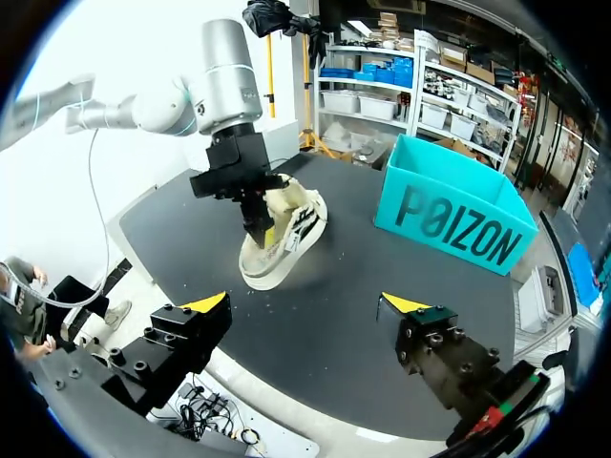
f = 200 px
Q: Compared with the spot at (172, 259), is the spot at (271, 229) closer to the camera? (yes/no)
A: yes
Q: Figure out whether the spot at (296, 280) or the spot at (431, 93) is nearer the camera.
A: the spot at (296, 280)
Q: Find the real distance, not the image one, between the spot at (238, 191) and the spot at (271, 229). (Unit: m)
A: around 0.078 m
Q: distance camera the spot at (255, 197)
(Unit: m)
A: around 0.284 m
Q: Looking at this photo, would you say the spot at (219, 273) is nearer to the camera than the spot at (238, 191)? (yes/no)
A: no
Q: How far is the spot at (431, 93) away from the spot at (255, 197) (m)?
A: around 2.263 m
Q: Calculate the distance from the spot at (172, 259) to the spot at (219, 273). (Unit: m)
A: around 0.140 m
